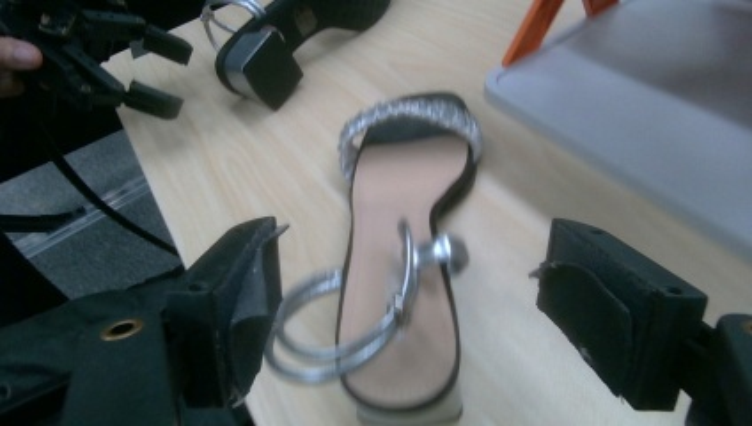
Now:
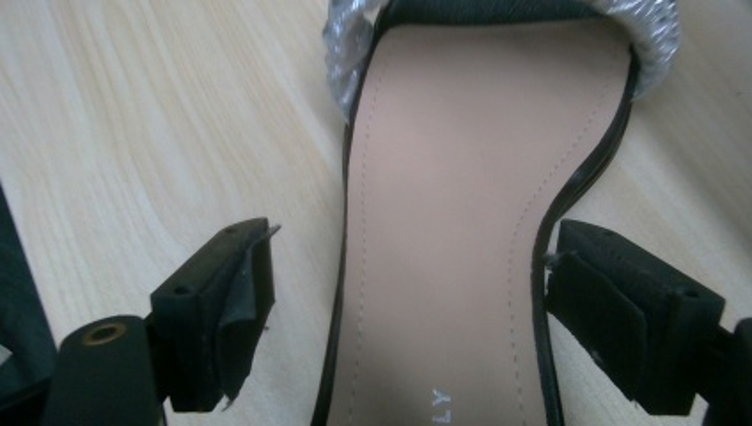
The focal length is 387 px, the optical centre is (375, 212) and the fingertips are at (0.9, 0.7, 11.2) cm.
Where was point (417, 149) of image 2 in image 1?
[383, 190]
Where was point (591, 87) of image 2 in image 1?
[453, 158]
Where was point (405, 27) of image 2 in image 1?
[372, 145]
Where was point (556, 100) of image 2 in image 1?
[442, 166]
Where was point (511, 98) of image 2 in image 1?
[423, 168]
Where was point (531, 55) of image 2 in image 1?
[429, 151]
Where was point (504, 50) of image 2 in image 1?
[418, 150]
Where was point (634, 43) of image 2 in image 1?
[467, 140]
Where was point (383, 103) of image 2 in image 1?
[366, 175]
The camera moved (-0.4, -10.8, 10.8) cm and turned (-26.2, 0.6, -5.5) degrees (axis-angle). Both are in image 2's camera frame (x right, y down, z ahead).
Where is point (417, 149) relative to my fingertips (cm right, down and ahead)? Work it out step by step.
Match in image 1: (383, 190)
Lens distortion: small
Without the rotation = (383, 190) rotated by (26.2, -0.6, 5.5) degrees = (392, -5)
Parallax in y = -5 − 149 = -154 px
Pixels from centre = -5 − 212 = -217 px
Depth = (focal length × move down − pixels from centre × move ahead) ÷ parallax = (387 × (-10.8) − (-217) × 10.8) ÷ (-154) = (-4179.6 − (-2343.6)) ÷ (-154) = -1836 ÷ (-154) = 11.9 cm
Right of the camera = (x − centre x) × depth ÷ focal length = (417 − 375) × 11.9 ÷ 387 = 1.3 cm
Down from the camera = (y − centre y) × depth ÷ focal length = (149 − 212) × 11.9 ÷ 387 = -1.9 cm
From the fingertips = (right, down, depth) − fingertips = (1.3, -1.9, 11.9) − (0.9, 0.7, 11.2) = (0.4, -2.6, 0.7) cm
If I closed now, would that point be between the fingertips? no
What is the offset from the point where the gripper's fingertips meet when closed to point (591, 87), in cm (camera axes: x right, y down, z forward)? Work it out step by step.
Match in image 1: (453, 158)
Lens distortion: small
Without the rotation = (453, 158) rotated by (26.2, -0.6, 5.5) degrees = (479, -40)
Parallax in y = -40 − 87 = -127 px
Pixels from centre = -40 − 212 = -252 px
Depth = (focal length × move down − pixels from centre × move ahead) ÷ parallax = (387 × (-10.8) − (-252) × 10.8) ÷ (-127) = (-4179.6 − (-2721.6)) ÷ (-127) = -1458 ÷ (-127) = 11.5 cm
Right of the camera = (x − centre x) × depth ÷ focal length = (591 − 375) × 11.5 ÷ 387 = 6.4 cm
Down from the camera = (y − centre y) × depth ÷ focal length = (87 − 212) × 11.5 ÷ 387 = -3.7 cm
From the fingertips = (right, down, depth) − fingertips = (6.4, -3.7, 11.5) − (0.9, 0.7, 11.2) = (5.5, -4.4, 0.3) cm
If I closed now, would that point be between the fingertips? no
